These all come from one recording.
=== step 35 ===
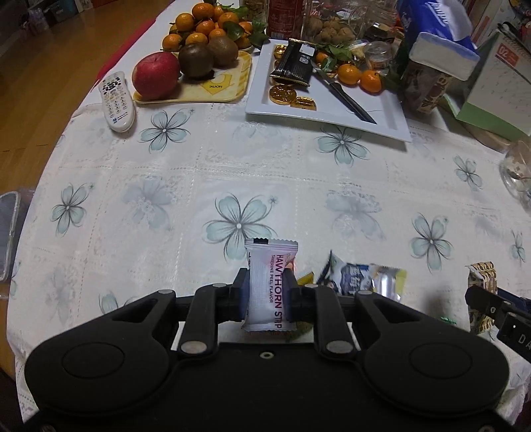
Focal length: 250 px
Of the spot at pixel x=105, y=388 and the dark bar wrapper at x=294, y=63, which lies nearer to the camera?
From the camera's viewpoint, the closer of the spot at pixel x=105, y=388 and the dark bar wrapper at x=294, y=63 is the spot at pixel x=105, y=388.
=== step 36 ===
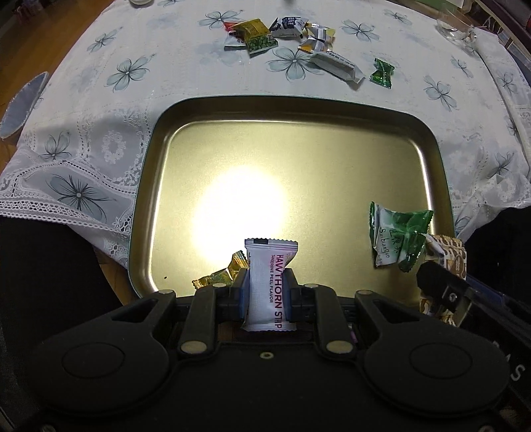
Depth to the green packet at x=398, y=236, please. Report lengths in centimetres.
The distance from the camera to the green packet at x=398, y=236 is 20.5cm.
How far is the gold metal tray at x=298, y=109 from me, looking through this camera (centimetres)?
The gold metal tray at x=298, y=109 appears at a camera distance of 24.6cm.
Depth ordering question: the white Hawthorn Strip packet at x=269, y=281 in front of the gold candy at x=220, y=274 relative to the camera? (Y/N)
Y
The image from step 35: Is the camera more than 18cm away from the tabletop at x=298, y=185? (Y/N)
Y
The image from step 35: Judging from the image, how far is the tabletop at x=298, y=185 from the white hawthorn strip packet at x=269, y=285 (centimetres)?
Going straight from the tabletop at x=298, y=185 to the white hawthorn strip packet at x=269, y=285 covers 17.6cm.
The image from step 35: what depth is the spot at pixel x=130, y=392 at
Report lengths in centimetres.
The camera is separated from the spot at pixel x=130, y=392 by 3.8cm.
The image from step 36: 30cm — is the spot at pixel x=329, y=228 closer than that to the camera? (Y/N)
Y
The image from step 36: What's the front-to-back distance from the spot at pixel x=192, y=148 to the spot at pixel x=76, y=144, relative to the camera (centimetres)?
Relative to the spot at pixel x=192, y=148, the spot at pixel x=76, y=144 is further back by 3.8cm.
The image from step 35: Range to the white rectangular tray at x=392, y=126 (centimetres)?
The depth of the white rectangular tray at x=392, y=126 is 33.2cm.
